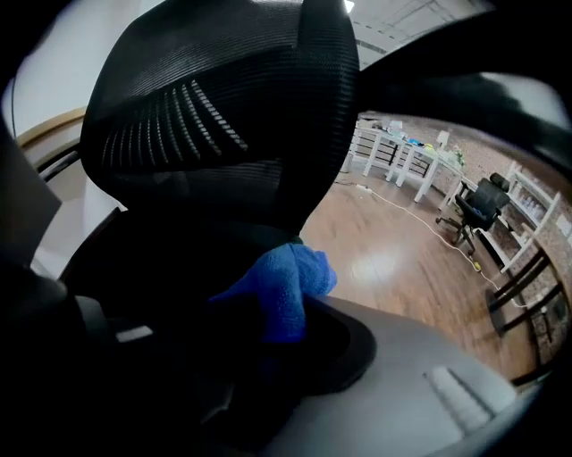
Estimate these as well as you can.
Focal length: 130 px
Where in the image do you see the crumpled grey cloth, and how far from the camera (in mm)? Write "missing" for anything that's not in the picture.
missing

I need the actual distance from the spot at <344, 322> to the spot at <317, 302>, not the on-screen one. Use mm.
29

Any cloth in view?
Yep.

